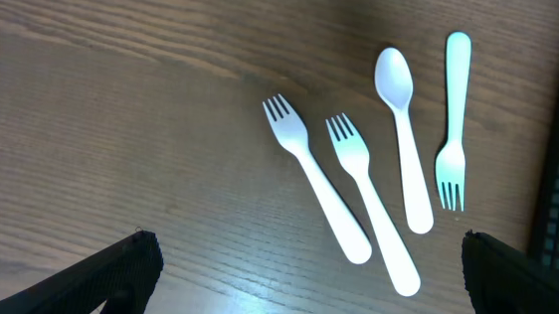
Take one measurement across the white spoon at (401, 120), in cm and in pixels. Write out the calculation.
Actual span ~ 16.2 cm
Endpoints: (386, 49), (426, 231)
Apparent span = sqrt((426 - 386)**2 + (231 - 49)**2) = 186 px
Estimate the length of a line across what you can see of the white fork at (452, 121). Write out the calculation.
Actual span ~ 16.0 cm
Endpoints: (448, 208), (457, 32)
Apparent span = sqrt((457 - 448)**2 + (208 - 32)**2) = 176 px
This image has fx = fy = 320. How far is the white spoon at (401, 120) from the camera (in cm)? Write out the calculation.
Distance from the camera = focal length * actual span / apparent span = 320 * 16.2 / 186 = 27.9 cm
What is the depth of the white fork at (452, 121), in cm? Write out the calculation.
Distance from the camera = focal length * actual span / apparent span = 320 * 16.0 / 176 = 29.1 cm
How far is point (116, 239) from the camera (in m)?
0.267
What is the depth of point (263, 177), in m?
0.277
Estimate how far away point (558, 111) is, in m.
0.287
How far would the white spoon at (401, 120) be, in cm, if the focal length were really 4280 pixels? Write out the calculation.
Distance from the camera = focal length * actual span / apparent span = 4280 * 16.2 / 186 = 372.8 cm
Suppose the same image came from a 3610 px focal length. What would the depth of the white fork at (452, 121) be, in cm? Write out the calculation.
Distance from the camera = focal length * actual span / apparent span = 3610 * 16.0 / 176 = 328.2 cm
